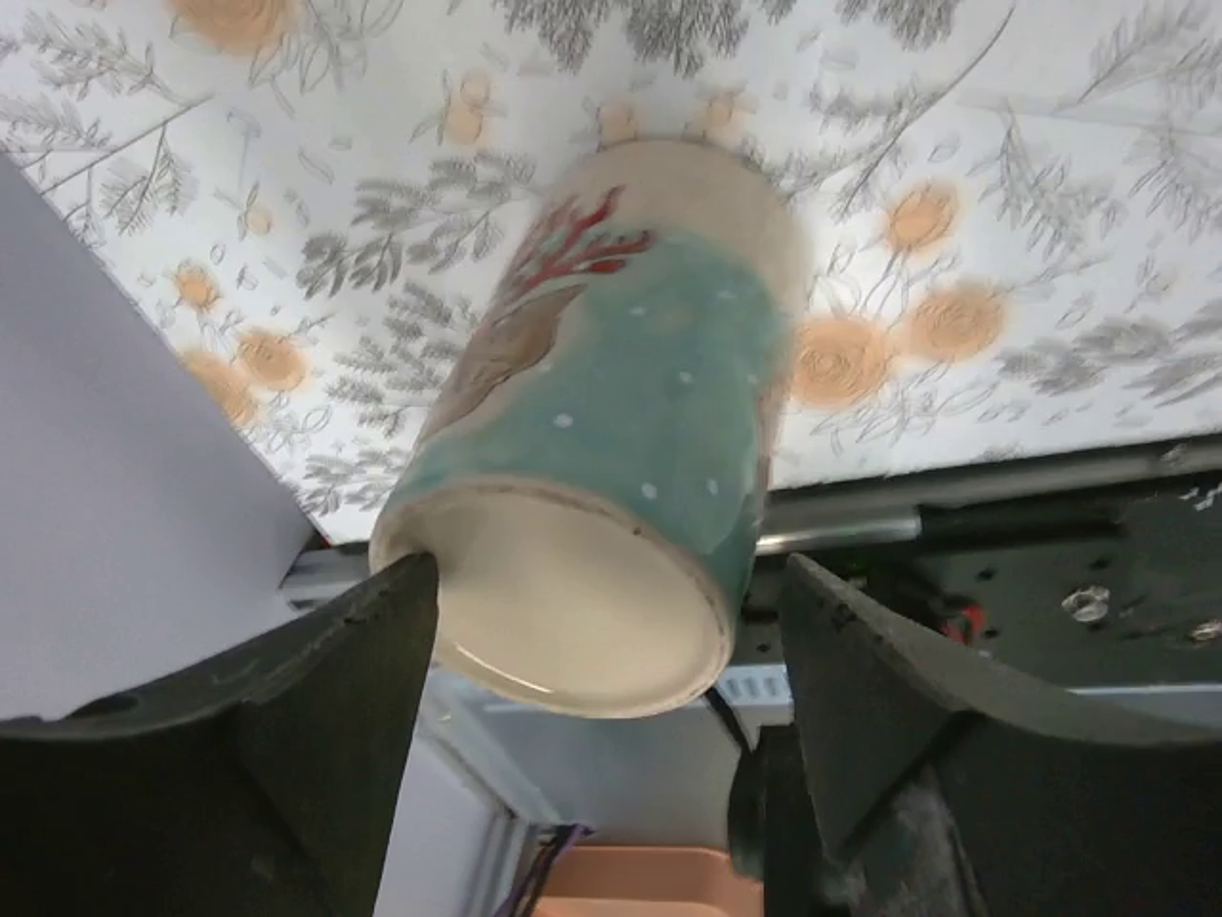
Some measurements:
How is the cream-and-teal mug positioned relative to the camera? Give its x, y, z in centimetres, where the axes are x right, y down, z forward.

[-0.5, 0.4, 12.3]

